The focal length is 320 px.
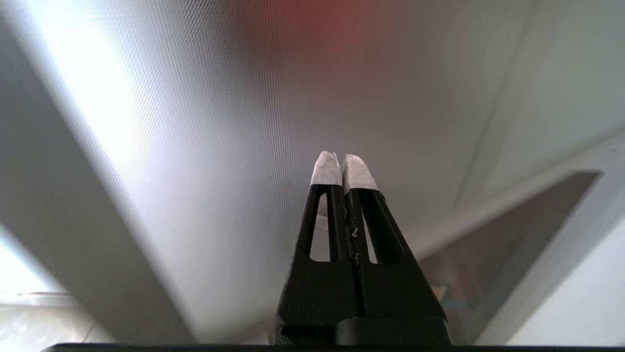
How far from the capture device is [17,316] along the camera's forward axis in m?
1.167
